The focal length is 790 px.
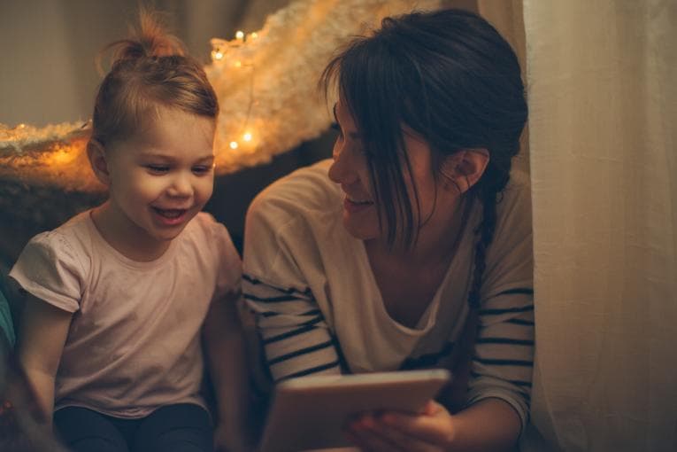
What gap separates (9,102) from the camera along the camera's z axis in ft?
4.47

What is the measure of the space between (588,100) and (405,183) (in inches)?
9.8

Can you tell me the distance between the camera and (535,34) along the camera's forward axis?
0.97 m

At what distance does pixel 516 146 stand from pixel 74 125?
68 centimetres

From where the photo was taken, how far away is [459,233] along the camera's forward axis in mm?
1184

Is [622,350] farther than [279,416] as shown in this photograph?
Yes

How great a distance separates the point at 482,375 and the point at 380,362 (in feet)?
0.49

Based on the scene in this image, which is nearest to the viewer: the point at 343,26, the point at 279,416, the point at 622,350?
the point at 279,416

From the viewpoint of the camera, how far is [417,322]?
120cm

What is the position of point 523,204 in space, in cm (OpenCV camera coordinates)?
(28, -3, 117)

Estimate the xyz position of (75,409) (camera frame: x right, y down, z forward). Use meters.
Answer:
(-0.37, 0.26, 1.12)

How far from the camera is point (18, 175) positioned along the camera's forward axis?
121cm

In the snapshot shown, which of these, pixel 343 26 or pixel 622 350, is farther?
pixel 343 26

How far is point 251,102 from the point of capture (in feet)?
4.23

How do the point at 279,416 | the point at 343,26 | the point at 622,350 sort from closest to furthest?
the point at 279,416
the point at 622,350
the point at 343,26

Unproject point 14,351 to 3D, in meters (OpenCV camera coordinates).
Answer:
(-0.45, 0.17, 1.09)

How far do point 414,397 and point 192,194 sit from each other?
0.42 meters

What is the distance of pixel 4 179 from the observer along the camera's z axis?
1.21 m

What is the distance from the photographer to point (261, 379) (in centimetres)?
132

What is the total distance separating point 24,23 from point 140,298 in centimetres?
59

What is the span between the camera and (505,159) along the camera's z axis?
1090mm

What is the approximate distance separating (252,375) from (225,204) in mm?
338

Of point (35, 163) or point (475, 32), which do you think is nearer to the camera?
point (475, 32)
